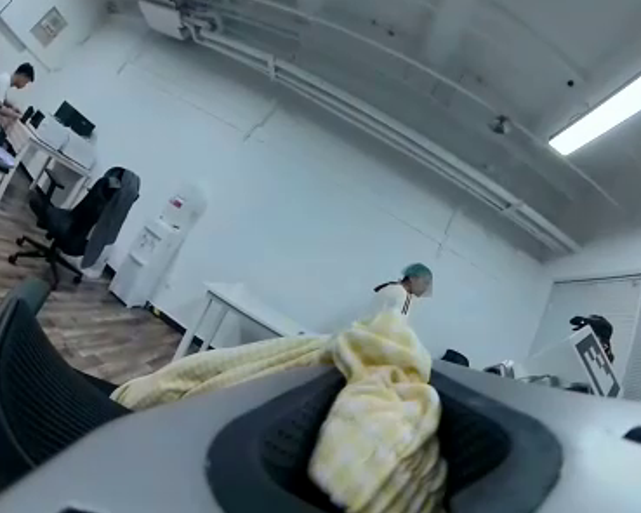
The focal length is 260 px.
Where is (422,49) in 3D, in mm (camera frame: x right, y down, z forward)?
(963, -2113, 2043)

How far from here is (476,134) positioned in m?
2.343

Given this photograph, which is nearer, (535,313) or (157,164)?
(535,313)

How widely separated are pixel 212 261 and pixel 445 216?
2.422 meters

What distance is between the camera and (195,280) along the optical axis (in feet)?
8.268

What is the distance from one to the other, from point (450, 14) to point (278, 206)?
242.3 centimetres

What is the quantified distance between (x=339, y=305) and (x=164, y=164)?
2.401 m

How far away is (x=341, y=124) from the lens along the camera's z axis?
105.46 inches

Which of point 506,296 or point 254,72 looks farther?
point 254,72

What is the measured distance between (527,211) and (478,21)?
1825mm

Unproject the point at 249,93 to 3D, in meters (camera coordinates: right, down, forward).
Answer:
(-0.895, -1.870, 2.738)

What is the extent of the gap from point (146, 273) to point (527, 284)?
397.5cm

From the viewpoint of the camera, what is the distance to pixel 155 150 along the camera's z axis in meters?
2.678

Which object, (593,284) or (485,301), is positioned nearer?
(593,284)

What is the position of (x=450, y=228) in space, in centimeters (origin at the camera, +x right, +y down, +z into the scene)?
(137.6, -28.5, 253.3)

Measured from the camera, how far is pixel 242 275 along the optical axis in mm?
2521

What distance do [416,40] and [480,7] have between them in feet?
2.513

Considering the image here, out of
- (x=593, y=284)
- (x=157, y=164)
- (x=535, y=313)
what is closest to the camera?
(x=593, y=284)

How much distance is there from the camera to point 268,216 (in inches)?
101.43

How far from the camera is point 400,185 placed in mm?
2596

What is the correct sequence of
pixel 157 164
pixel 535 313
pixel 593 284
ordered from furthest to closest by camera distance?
pixel 157 164 → pixel 535 313 → pixel 593 284

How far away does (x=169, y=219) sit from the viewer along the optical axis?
238.7 centimetres

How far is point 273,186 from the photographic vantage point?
8.554 ft
